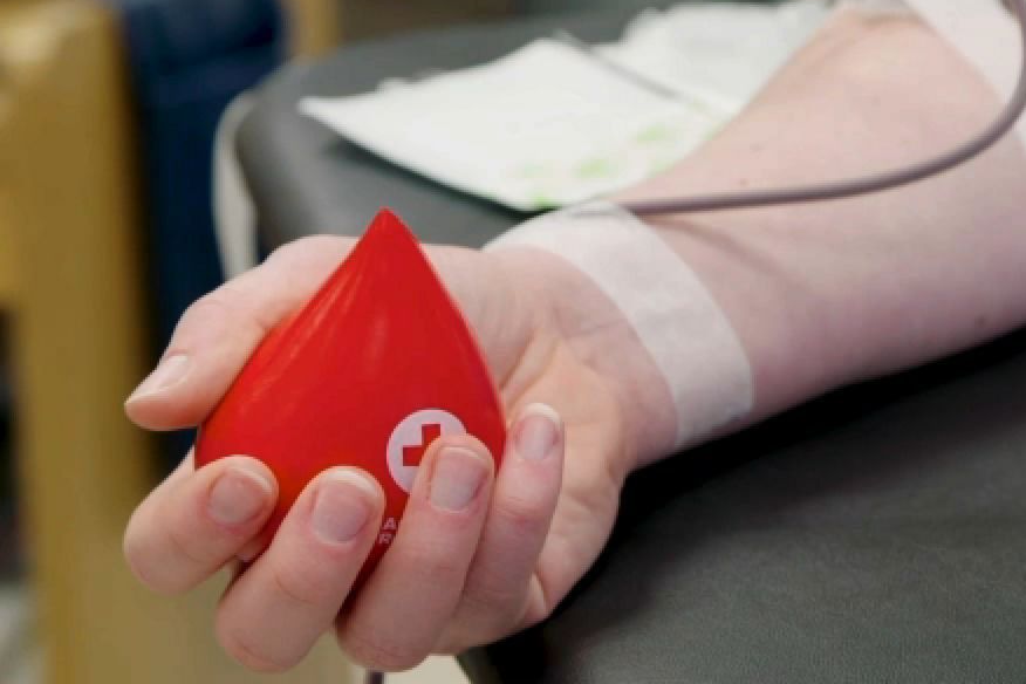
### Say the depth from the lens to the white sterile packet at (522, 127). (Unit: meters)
About 0.66 m.

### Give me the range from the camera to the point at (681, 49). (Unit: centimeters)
About 73 cm.

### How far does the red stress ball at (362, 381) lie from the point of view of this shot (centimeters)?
About 45 cm.

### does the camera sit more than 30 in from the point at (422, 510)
Nope.

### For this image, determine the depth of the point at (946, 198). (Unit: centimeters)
About 57 cm.

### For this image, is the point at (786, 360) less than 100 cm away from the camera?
Yep.

